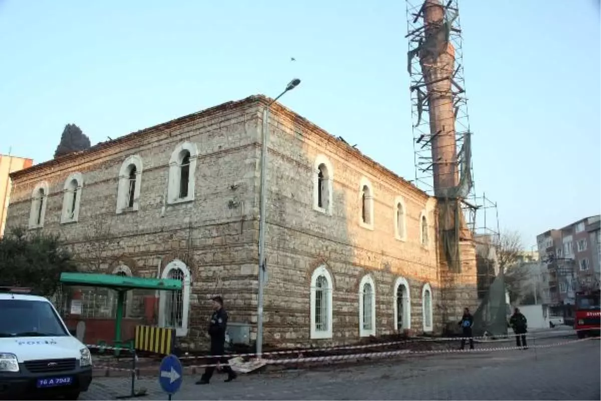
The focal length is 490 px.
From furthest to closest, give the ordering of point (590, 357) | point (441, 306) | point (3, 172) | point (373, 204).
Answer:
point (3, 172), point (441, 306), point (373, 204), point (590, 357)

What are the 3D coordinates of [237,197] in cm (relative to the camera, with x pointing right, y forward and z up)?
(-188, 1455, 10)

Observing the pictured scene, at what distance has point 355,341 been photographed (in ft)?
59.4

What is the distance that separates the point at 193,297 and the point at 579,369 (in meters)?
10.5

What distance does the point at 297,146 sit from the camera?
16.6m

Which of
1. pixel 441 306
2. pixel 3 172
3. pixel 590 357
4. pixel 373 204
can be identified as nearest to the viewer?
pixel 590 357

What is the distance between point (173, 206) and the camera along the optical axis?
16188 mm

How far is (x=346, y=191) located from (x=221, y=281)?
6.89 meters

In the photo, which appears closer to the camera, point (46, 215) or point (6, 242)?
point (6, 242)

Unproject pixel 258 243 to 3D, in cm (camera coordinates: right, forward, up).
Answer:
(-121, 1398, -124)

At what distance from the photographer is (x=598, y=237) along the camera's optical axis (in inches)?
2168

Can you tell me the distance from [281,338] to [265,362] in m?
2.17

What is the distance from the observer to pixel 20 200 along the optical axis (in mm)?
23250

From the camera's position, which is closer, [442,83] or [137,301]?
[137,301]

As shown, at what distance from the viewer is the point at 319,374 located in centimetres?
1202

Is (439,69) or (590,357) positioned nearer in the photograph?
(590,357)

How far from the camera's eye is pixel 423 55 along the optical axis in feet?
97.0

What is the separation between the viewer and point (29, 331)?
7809 millimetres

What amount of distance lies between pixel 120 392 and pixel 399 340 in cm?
1419

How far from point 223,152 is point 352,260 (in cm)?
673

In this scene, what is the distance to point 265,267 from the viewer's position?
13352 millimetres

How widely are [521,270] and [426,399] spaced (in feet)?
168

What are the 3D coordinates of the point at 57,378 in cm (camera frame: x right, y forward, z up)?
(-346, 695, -253)
